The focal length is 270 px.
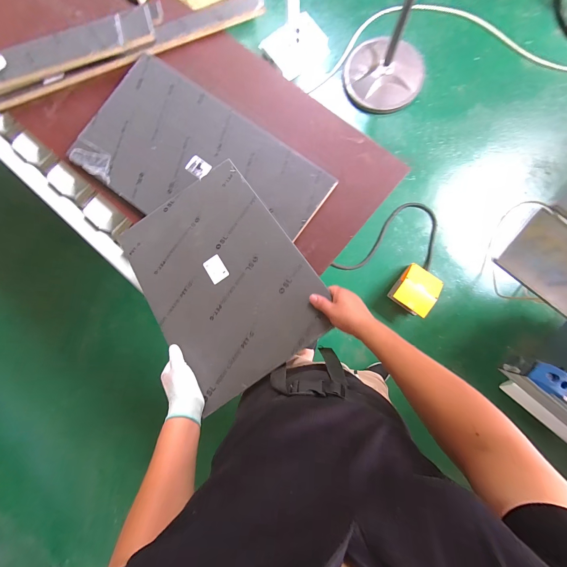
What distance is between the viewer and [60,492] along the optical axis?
152.6 cm

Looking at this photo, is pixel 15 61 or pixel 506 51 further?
pixel 506 51

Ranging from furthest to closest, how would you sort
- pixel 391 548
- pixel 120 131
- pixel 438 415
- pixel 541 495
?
pixel 120 131 > pixel 438 415 > pixel 541 495 > pixel 391 548

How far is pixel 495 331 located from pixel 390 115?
1.286m

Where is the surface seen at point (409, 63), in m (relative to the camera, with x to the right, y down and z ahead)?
(0.650, -1.135, 1.390)

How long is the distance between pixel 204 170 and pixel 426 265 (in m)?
1.192

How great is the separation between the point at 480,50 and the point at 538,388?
1.820 m

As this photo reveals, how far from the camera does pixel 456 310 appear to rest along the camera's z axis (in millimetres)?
1434

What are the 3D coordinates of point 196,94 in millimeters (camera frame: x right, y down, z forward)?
(-246, -537, 763)

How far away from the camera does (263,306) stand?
0.577m

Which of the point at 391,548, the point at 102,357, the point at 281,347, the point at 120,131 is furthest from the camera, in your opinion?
the point at 102,357

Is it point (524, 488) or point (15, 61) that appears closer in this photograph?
point (524, 488)

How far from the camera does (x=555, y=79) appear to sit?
4.572 ft

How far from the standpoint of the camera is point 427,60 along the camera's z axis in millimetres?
1549

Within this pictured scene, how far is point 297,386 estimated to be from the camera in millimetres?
433

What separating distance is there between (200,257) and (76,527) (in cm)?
185.9

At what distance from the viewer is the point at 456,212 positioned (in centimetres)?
158.2

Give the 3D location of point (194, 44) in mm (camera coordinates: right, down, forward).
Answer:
(-256, -689, 774)

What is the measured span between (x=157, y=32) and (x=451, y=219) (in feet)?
5.325

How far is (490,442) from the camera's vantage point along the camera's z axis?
31.5 cm

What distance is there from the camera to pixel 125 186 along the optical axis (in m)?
0.750

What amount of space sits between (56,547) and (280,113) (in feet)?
7.597

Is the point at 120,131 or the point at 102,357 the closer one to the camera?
the point at 120,131
